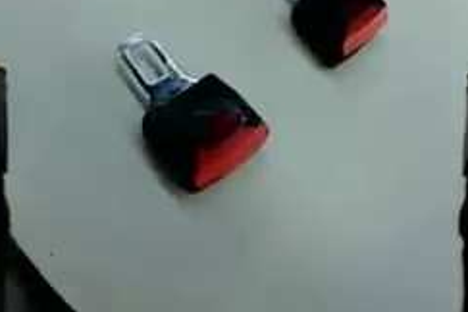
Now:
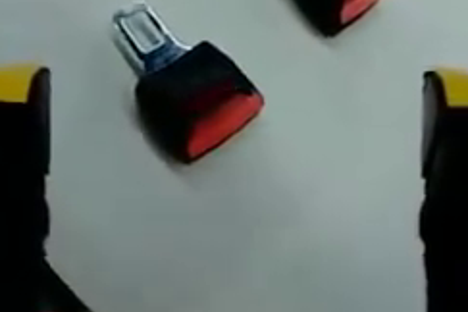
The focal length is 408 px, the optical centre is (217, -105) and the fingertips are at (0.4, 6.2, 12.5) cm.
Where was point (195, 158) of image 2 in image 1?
[201, 188]
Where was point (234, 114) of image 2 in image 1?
[240, 145]
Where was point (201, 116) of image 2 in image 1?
[208, 147]
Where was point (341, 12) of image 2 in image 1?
[344, 44]
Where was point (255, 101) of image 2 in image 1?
[261, 132]
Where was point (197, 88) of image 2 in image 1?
[204, 120]
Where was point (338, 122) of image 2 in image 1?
[341, 151]
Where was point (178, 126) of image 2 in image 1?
[184, 157]
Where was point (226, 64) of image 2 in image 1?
[232, 96]
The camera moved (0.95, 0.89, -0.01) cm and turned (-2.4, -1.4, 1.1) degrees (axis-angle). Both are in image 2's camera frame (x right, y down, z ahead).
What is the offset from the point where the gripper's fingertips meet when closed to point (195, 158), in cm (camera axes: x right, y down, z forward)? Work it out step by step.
In image 1: (201, 188)
Lens distortion: noticeable, but triangulation still works here
Without the rotation = (201, 188) rotated by (2.4, 1.4, -1.1) degrees = (217, 163)
Disparity in x = 217 − 195 = 22 px
Pixels from centre = 217 − 217 = 0 px
Depth = (focal length × move right − pixels from centre × move ahead) / disparity = (408 × 0.95 − 0 × (-0.01)) / 22 = (387.6 − 0) / 22 = 387.6 / 22 = 17.6 cm
Right of the camera ≈ -1.1 cm
Down from the camera ≈ 13.4 cm
Offset = (right, down, depth) − fingertips = (-1.1, 13.4, 17.6) − (0.4, 6.2, 12.5) = (-1.5, 7.2, 5.1) cm
Between the fingers? no
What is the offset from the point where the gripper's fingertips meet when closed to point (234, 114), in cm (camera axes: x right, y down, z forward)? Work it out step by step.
In image 1: (240, 145)
Lens distortion: too large to triangulate
Estimated depth ≈ 17.1 cm
Right of the camera ≈ 0.8 cm
Down from the camera ≈ 10.3 cm
Offset = (right, down, depth) − fingertips = (0.8, 10.3, 17.1) − (0.4, 6.2, 12.5) = (0.4, 4.1, 4.6) cm
Between the fingers? no
